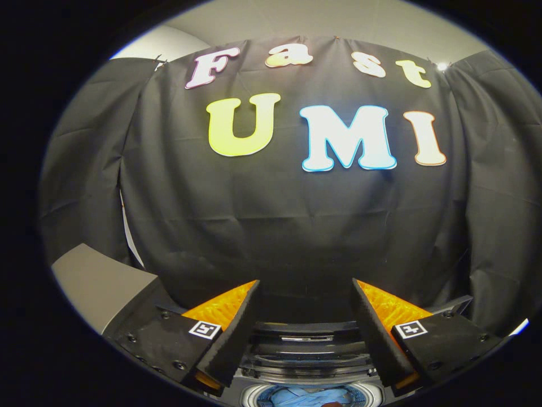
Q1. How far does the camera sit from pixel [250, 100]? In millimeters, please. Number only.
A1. 679

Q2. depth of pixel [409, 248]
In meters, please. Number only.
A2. 0.589

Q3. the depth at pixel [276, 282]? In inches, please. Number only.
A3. 28.6

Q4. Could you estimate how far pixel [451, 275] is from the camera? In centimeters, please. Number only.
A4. 52.0

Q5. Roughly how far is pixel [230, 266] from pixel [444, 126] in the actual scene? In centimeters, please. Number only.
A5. 124.3

